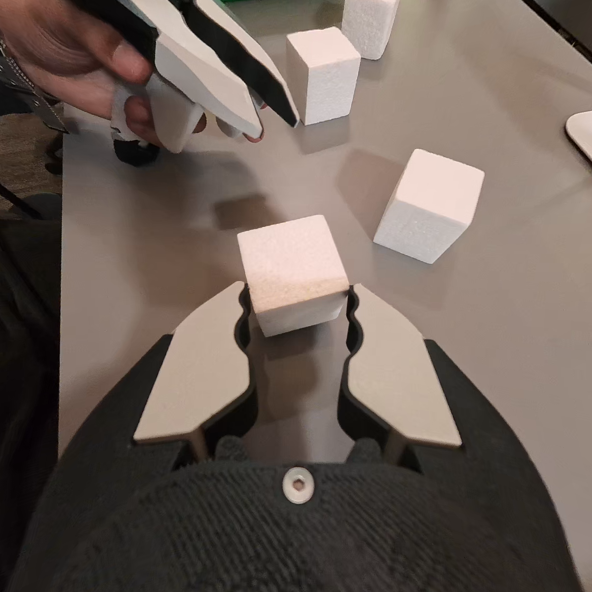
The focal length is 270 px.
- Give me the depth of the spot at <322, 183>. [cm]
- Around 23.6 cm
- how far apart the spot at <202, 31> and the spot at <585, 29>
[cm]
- Around 50.3 cm
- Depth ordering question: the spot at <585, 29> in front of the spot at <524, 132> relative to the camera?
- No
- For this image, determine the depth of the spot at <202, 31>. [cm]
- Around 16.6 cm
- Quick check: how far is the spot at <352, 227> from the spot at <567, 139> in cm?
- Around 25.1 cm
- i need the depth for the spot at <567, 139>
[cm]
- Around 26.6 cm
